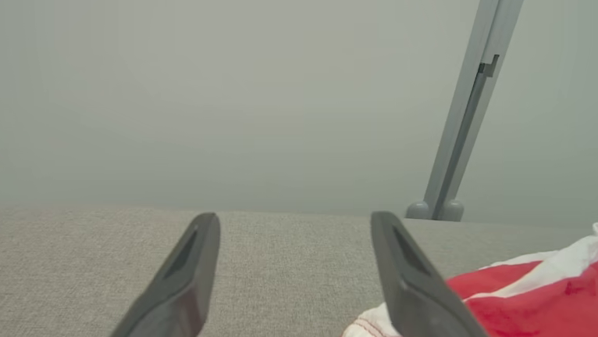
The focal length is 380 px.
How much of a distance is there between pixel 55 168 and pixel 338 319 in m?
0.58

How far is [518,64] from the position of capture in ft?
2.03

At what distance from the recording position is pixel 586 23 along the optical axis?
59.4cm

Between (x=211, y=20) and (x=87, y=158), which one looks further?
(x=87, y=158)

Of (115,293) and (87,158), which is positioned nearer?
(115,293)

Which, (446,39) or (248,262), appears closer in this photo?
(248,262)

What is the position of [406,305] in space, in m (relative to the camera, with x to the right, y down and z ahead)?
(0.023, 0.029, 0.078)

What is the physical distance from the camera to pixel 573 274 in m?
0.25

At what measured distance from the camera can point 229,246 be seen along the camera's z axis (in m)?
0.32

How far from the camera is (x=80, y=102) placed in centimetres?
58.7

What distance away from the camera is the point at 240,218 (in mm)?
367

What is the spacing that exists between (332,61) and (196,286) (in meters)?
0.55

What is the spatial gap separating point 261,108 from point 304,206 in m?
0.19

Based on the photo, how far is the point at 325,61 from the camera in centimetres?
59.0

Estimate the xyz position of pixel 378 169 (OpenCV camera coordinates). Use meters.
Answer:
(0.139, 0.002, 0.672)

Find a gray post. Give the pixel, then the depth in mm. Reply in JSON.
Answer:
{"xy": [475, 77], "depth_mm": 624}

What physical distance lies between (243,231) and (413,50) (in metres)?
0.41

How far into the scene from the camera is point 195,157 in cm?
63.7
